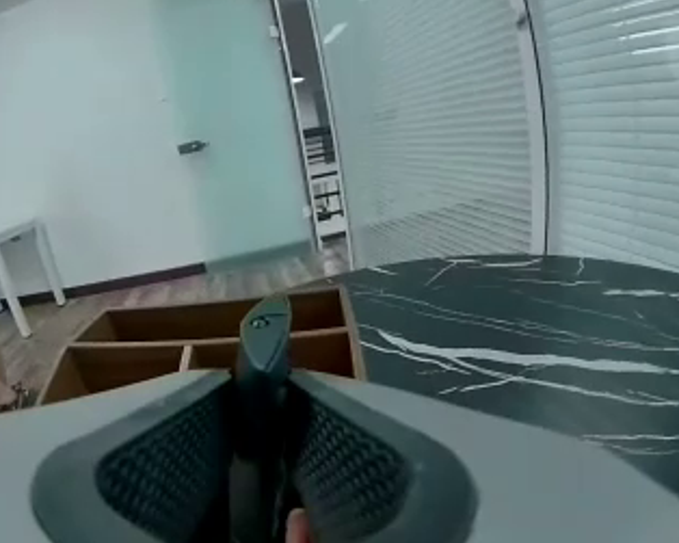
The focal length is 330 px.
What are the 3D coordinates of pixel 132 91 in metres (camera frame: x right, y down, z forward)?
(-1.508, -1.317, 1.860)

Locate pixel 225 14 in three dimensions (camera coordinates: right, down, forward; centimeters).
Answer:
(-77.8, -190.9, 185.2)

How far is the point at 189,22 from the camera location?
70.66 inches

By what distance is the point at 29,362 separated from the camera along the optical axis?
1.44 meters

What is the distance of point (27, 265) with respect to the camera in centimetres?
202.6

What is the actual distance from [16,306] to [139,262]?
101.5 centimetres

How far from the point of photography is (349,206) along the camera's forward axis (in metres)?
1.63

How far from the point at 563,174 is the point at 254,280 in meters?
2.15

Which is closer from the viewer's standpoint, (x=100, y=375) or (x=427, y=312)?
(x=100, y=375)

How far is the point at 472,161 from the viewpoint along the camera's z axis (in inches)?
29.33

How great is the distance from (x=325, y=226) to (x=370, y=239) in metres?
1.59

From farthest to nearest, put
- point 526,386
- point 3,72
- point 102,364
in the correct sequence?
point 3,72, point 526,386, point 102,364

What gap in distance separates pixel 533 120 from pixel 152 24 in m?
2.59

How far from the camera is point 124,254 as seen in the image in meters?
2.29

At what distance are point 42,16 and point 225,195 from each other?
2188 mm

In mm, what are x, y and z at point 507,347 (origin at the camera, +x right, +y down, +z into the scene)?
(171, 79, 330)

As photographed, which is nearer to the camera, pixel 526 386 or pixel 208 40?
pixel 526 386

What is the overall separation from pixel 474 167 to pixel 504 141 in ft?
0.38

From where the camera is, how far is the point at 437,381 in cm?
30.4

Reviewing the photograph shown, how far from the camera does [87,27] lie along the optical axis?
5.078ft

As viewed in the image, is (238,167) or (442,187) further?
(238,167)

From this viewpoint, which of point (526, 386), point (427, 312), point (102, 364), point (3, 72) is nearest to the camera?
point (102, 364)

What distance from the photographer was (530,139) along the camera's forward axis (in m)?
0.56
